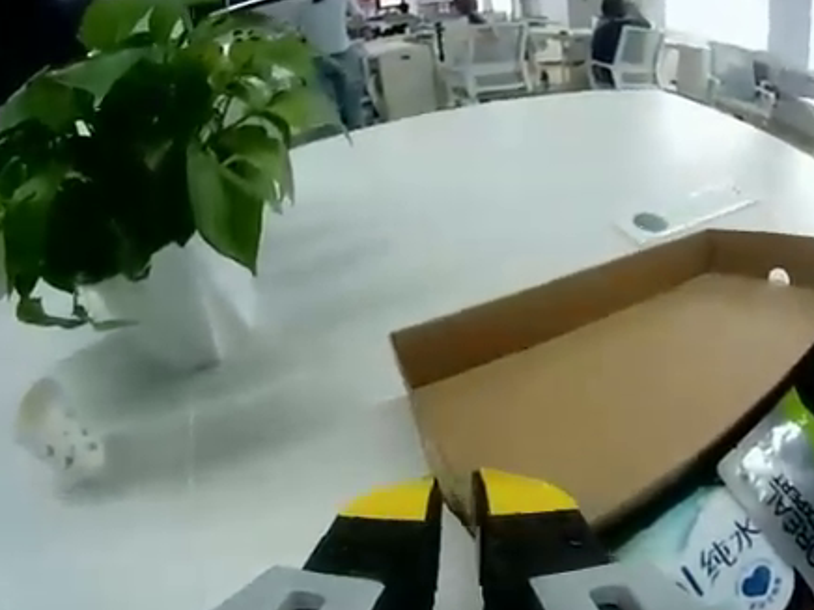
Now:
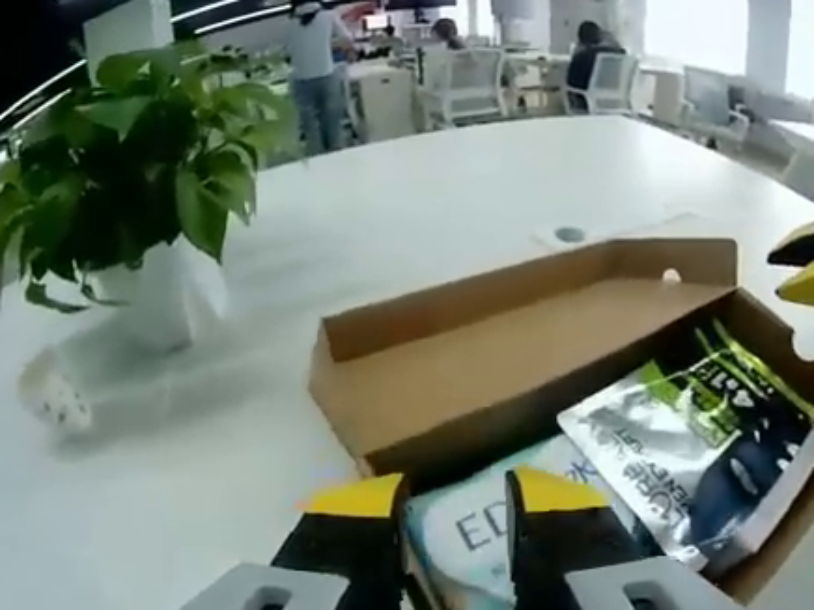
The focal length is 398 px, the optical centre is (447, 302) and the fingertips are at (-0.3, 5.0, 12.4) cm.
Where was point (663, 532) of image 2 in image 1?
out of view
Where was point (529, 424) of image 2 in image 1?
[686, 476]
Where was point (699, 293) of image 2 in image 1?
out of view
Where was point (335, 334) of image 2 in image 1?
[408, 353]
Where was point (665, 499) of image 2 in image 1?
out of view
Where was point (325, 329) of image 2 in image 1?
[394, 346]
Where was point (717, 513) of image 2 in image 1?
out of view
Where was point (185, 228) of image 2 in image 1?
[201, 225]
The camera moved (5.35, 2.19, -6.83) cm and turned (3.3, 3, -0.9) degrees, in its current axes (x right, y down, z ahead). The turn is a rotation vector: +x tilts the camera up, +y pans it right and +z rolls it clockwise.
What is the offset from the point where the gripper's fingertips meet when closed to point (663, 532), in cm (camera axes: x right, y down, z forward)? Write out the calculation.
Match in image 1: out of view, so can't triangulate
Estimated depth ≈ 14.5 cm
Right of the camera ≈ 10.3 cm
Down from the camera ≈ 11.0 cm
From the fingertips = (right, down, depth) - fingertips = (10.3, 11.0, 14.5) - (-0.3, 5.0, 12.4) = (10.6, 6.0, 2.1) cm
Is that point where the fingertips would close? no
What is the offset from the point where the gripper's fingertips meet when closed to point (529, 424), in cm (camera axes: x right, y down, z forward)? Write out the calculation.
Match in image 1: (686, 476)
Lens distortion: too large to triangulate
Estimated depth ≈ 21.1 cm
Right of the camera ≈ 4.6 cm
Down from the camera ≈ 6.8 cm
From the fingertips = (right, down, depth) - fingertips = (4.6, 6.8, 21.1) - (-0.3, 5.0, 12.4) = (4.9, 1.8, 8.7) cm
Is that point where the fingertips would close? no
